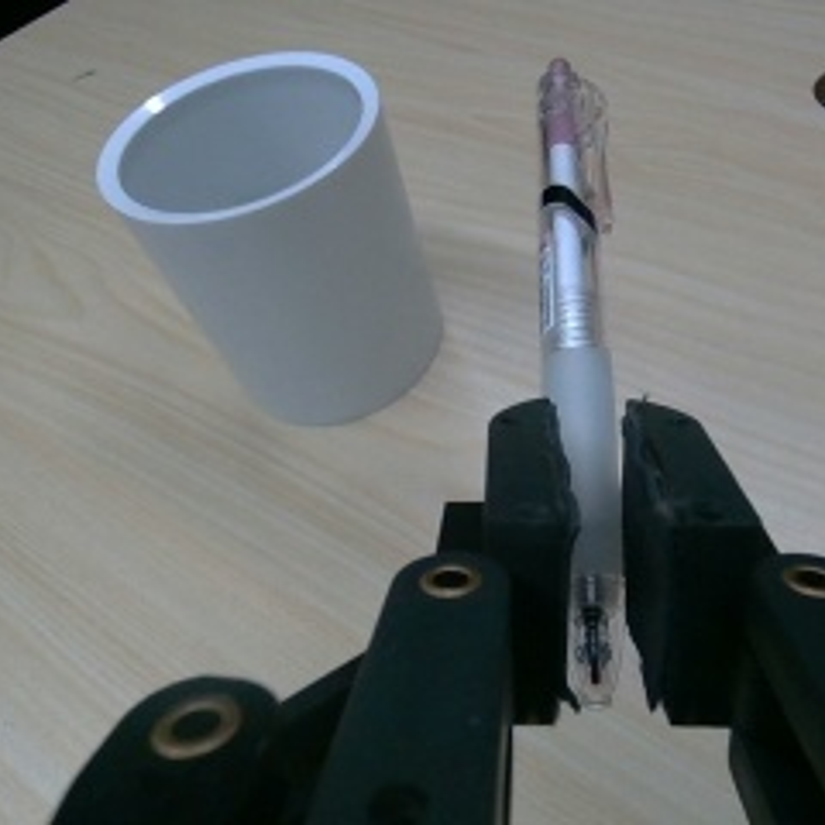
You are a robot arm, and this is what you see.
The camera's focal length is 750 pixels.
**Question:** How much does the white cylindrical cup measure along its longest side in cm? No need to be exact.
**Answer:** 12 cm.

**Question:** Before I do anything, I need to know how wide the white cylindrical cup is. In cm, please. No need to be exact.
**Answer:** 8 cm.

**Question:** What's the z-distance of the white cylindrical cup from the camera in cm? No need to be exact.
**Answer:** 20 cm.

